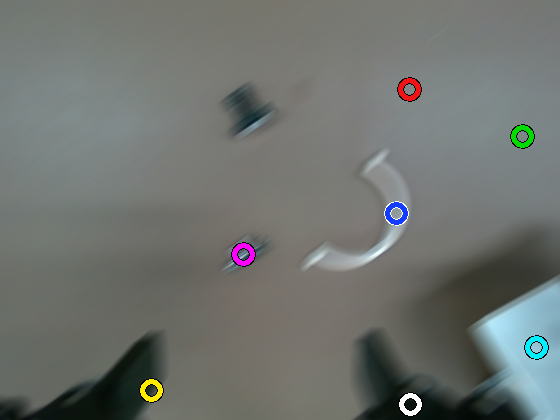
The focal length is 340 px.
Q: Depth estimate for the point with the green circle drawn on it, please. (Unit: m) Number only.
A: 0.504
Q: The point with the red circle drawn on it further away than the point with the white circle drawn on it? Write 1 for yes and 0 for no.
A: 1
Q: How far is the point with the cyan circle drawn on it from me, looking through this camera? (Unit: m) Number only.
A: 0.407
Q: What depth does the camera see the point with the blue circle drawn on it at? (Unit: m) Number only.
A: 0.514
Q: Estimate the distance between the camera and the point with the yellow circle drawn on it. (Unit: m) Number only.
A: 0.140
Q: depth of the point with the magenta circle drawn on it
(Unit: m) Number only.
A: 0.529
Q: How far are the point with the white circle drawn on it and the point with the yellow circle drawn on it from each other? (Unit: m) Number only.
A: 0.103
